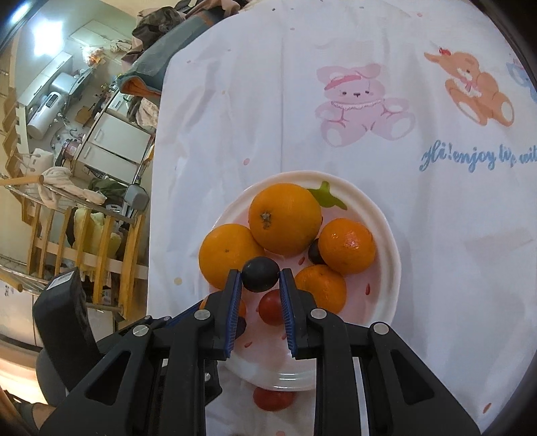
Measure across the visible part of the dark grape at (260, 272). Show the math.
True size ≈ 2.2 cm
Edge pixels: (260, 256), (260, 292)
Apparent size = 292 - 256 = 36 px
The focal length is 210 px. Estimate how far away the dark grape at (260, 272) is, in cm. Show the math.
Distance = focal length * true size / apparent size = 210 * 2.2 / 36 = 12.8 cm
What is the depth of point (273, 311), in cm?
15.8
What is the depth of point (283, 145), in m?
0.225
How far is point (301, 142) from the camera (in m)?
0.212
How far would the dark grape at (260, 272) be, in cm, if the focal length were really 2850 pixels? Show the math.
Distance = focal length * true size / apparent size = 2850 * 2.2 / 36 = 174.2 cm
